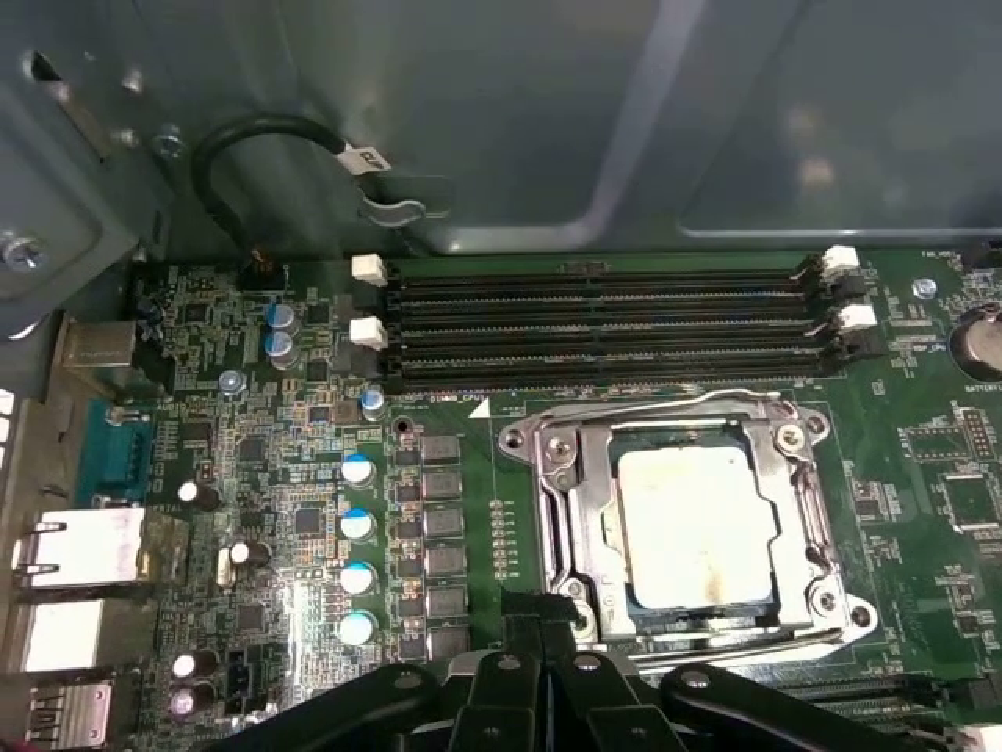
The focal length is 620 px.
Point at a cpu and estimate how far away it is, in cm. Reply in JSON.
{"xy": [692, 525], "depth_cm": 17.2}
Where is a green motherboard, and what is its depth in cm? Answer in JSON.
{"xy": [252, 472], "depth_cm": 17.6}
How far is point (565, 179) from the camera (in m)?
0.179
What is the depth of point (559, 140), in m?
0.164
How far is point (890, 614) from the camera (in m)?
0.176
